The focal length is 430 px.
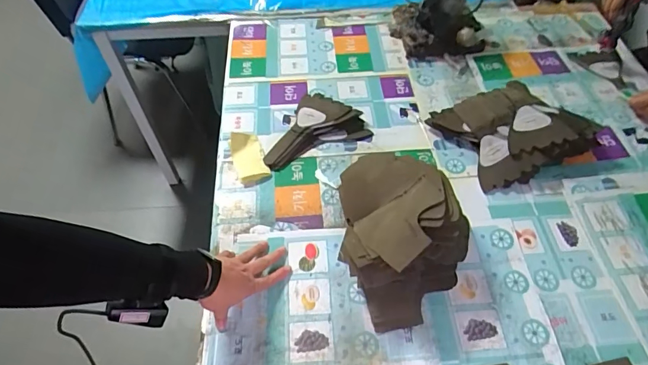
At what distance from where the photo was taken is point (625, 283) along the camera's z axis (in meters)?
0.713

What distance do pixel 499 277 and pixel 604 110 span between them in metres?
0.549

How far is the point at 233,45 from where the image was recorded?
119.3 centimetres

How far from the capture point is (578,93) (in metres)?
1.007

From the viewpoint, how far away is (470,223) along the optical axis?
775 millimetres

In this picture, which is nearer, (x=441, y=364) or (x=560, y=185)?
(x=441, y=364)

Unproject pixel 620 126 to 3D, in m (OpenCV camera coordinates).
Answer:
(0.662, -0.125, 0.956)

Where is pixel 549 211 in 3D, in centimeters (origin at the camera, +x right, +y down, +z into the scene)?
(42.2, 5.4, 79.9)

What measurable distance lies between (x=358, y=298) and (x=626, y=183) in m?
0.587

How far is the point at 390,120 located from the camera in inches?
36.88

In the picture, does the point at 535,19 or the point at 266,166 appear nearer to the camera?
the point at 266,166

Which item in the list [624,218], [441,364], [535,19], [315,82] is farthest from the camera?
[535,19]

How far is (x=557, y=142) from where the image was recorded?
817mm

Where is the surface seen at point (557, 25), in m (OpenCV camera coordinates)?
(0.639, -0.430, 1.170)

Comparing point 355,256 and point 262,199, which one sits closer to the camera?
point 355,256

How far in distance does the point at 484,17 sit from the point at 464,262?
84.3 cm

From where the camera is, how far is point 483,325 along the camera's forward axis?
66.1 cm

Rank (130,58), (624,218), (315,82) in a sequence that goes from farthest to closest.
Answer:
(130,58)
(315,82)
(624,218)

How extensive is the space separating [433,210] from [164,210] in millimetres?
1374

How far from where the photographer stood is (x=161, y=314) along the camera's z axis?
1.744 feet

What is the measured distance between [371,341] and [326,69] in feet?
2.206

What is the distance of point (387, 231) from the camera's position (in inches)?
25.07

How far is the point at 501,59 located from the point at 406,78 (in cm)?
26.8
